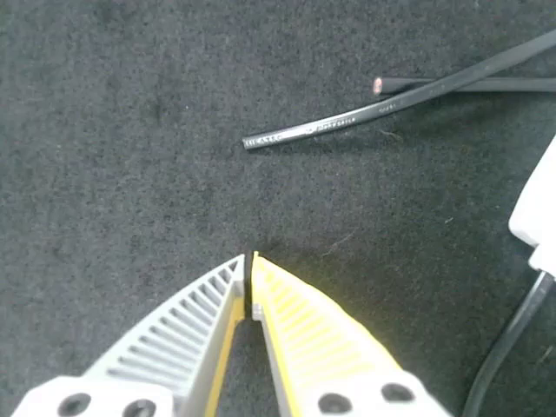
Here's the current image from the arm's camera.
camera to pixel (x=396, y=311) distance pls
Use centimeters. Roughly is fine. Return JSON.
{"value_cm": 13}
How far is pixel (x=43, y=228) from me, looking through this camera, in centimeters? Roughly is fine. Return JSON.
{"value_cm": 13}
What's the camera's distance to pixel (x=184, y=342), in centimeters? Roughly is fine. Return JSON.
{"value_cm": 9}
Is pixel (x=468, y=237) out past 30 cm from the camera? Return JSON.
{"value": false}
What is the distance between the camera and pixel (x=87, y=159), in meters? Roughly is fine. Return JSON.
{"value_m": 0.14}
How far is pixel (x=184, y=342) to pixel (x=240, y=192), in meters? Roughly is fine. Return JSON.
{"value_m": 0.06}
